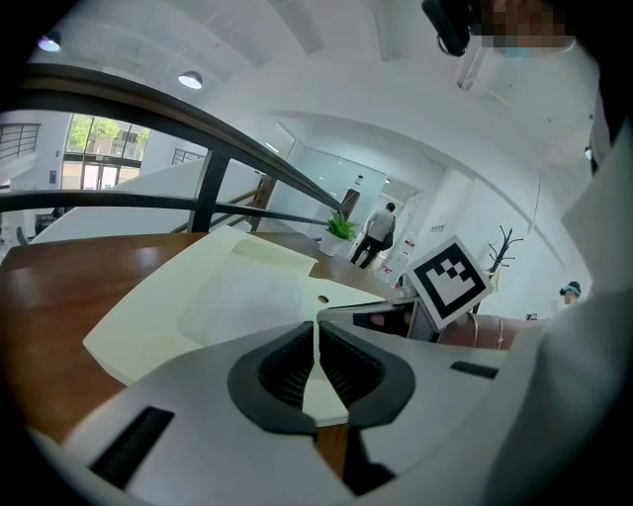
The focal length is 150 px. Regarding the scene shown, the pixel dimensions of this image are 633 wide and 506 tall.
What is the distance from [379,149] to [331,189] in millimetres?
1536

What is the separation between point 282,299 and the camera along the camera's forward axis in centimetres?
26.5

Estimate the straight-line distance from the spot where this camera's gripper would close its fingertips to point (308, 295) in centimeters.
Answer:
21.2

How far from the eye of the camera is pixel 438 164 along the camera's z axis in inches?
97.36

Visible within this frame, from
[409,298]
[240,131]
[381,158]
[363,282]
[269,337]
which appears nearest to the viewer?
[269,337]

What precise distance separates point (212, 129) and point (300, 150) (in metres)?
4.61

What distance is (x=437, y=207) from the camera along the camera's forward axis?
7.261ft

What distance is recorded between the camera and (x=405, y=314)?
5.06 inches

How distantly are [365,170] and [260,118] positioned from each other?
272.2 centimetres

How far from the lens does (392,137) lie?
1.50 meters

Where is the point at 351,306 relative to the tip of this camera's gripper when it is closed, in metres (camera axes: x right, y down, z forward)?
(0.038, 0.016, 0.070)

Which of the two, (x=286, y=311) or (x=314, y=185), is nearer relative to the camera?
(x=286, y=311)

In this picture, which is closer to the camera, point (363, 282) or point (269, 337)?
point (269, 337)

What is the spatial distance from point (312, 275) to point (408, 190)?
4034mm

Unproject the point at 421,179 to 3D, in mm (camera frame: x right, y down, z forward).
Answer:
(2398, -1643, 2750)

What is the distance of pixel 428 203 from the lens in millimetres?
2754

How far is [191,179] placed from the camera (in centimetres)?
132.9

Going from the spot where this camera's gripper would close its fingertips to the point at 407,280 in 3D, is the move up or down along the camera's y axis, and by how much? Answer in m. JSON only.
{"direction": "up", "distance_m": 0.025}

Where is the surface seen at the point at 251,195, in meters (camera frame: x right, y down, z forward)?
(-1.047, -0.941, 2.266)

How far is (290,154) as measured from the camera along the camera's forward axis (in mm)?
3777

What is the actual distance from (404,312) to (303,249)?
1.614 feet

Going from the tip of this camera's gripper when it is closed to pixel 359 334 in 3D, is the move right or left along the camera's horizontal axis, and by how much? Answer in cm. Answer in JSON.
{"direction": "right", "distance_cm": 1.9}

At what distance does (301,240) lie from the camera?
697 mm

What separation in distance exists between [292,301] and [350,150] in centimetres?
415.4

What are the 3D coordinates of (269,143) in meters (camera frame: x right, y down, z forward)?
(-1.174, -2.788, 3.253)

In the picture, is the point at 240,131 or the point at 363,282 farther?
the point at 363,282

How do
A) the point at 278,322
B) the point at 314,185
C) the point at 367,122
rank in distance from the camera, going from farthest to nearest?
the point at 367,122, the point at 314,185, the point at 278,322
